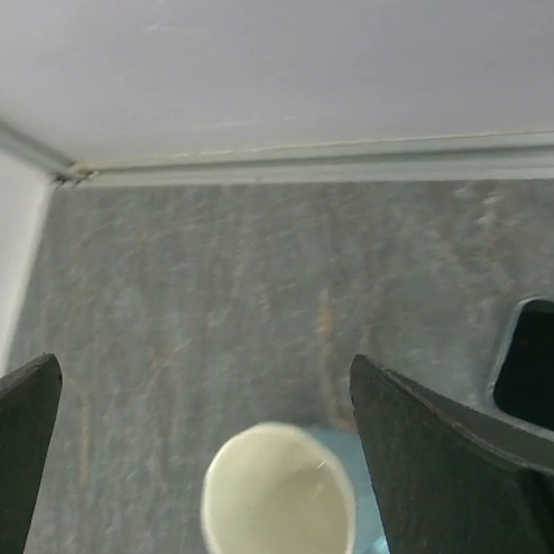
Looking at this frame, should the TCP go left to align with the light blue mug? Answer: no
what is distance of the light blue mug to the camera
(Unit: centimeters) Roughly is fine. Just the number. Answer: 26
